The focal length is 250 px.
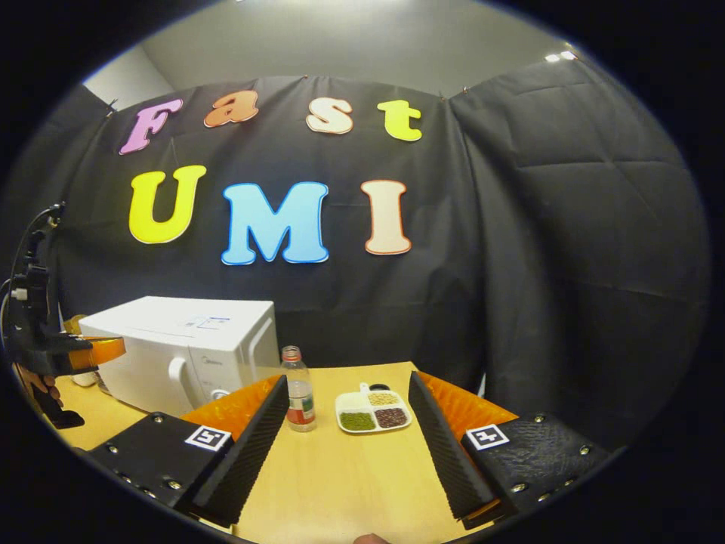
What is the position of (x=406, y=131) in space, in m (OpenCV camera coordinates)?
(0.193, -0.667, 0.845)

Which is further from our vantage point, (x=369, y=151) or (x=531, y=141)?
(x=369, y=151)

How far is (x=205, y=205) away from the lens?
684mm

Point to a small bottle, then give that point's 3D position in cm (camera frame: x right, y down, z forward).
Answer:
(297, 389), at (-11.4, 23.7, 37.5)

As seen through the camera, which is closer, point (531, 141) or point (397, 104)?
point (531, 141)

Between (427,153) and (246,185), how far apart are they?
715 millimetres

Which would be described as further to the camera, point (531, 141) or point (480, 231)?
point (480, 231)

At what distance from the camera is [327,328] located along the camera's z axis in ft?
2.609

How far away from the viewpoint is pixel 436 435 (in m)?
0.081

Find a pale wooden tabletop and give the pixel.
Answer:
[348, 468]

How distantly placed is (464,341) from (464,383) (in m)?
0.234

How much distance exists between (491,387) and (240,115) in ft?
4.990

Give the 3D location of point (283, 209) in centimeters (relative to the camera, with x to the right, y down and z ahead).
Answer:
(-26.0, -23.7, 75.4)

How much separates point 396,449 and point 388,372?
0.334 metres

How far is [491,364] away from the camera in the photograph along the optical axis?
703 mm

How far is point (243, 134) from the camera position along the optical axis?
70.7cm

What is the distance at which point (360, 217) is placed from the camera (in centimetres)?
81.2

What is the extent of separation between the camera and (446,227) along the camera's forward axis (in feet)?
2.775

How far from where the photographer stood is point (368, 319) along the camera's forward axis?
32.38 inches
